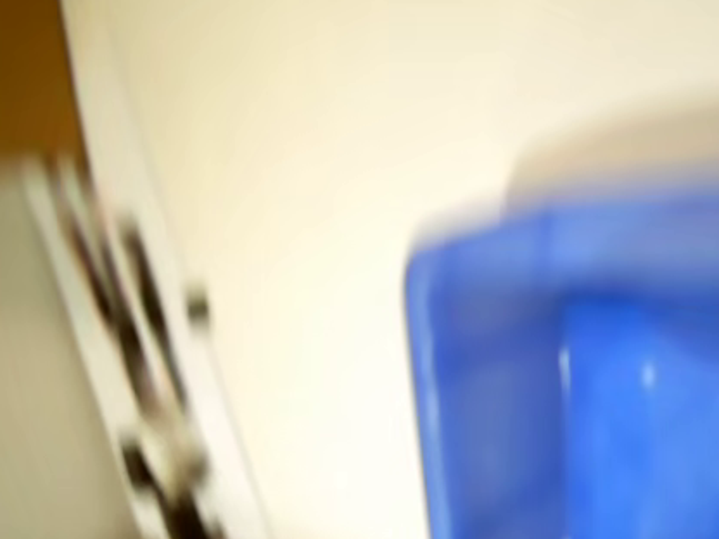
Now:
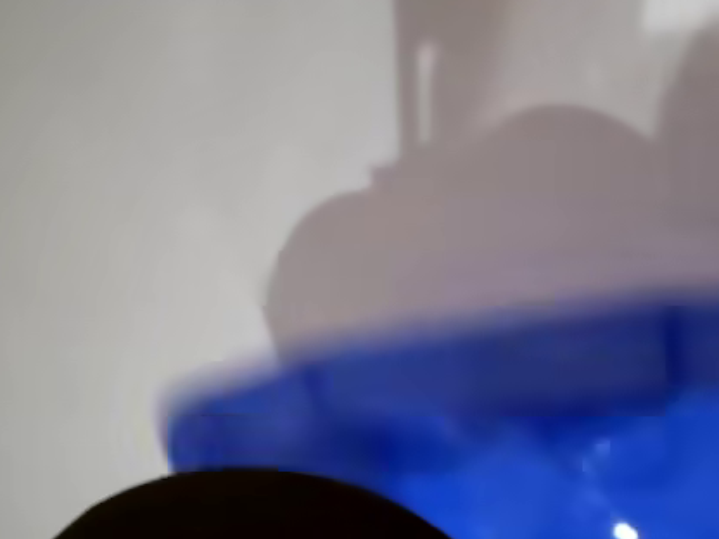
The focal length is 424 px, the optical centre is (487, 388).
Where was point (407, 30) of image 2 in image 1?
out of view
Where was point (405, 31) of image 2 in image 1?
out of view
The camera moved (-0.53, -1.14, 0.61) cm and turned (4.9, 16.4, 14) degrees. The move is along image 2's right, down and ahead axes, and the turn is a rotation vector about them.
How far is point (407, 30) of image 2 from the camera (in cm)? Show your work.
Match in image 1: out of view, so can't triangulate
Depth ~ 12.4 cm
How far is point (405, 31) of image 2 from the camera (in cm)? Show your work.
Match in image 1: out of view, so can't triangulate
Depth ~ 12.5 cm
